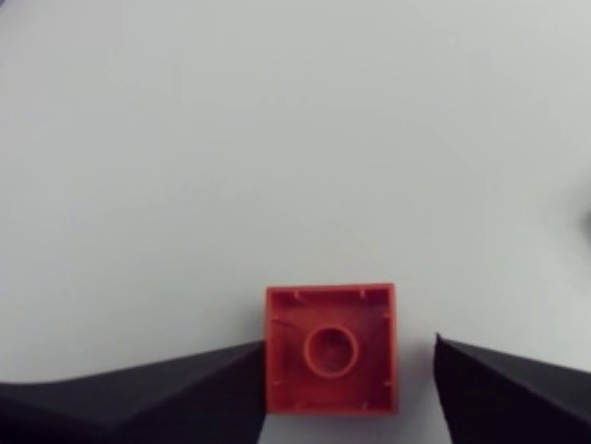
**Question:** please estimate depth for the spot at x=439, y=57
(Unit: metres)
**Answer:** ~0.139 m

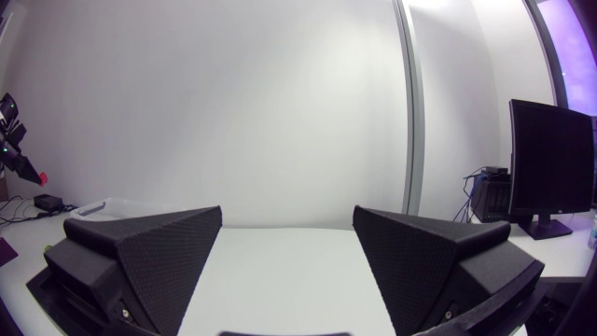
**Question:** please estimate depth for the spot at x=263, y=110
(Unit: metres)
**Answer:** ~0.806 m

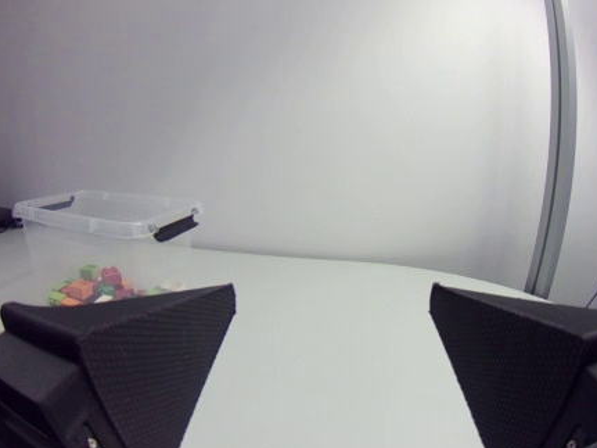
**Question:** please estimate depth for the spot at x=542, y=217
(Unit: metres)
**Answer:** ~0.573 m

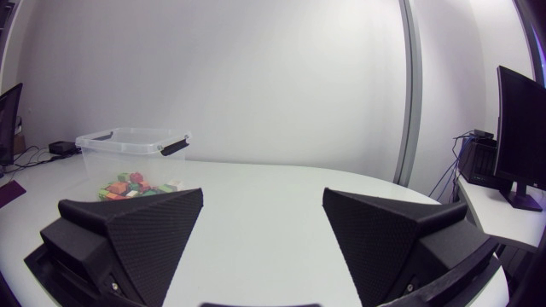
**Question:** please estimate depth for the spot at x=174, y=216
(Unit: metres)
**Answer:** ~0.071 m

